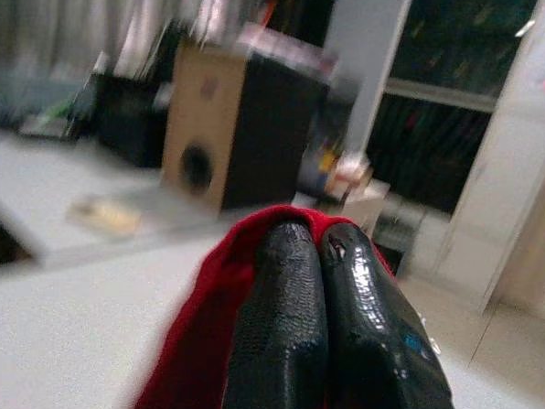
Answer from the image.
Query: Say how much deeper the spot at pixel x=149, y=107 sits than the spot at pixel x=338, y=312. [cm]
Result: 88.2 cm
Query: Is the spot at pixel x=330, y=305 nearer than 9.3 cm to the camera or not? Write 1 for yes and 0 for no.
Result: 1
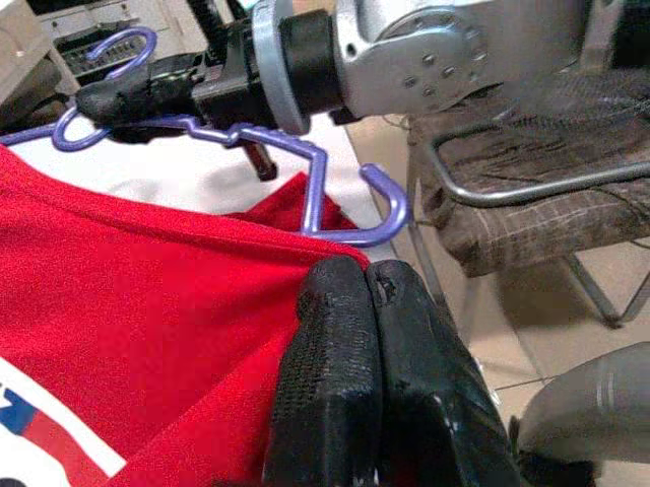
Query: Say how much deeper the spot at pixel x=505, y=354 sits than the spot at pixel x=628, y=39. [cm]
Result: 76.1 cm
Query: Is the spot at pixel x=149, y=252 nearer than 30 cm to the camera or not? Write 1 for yes and 0 for no.
Result: 1
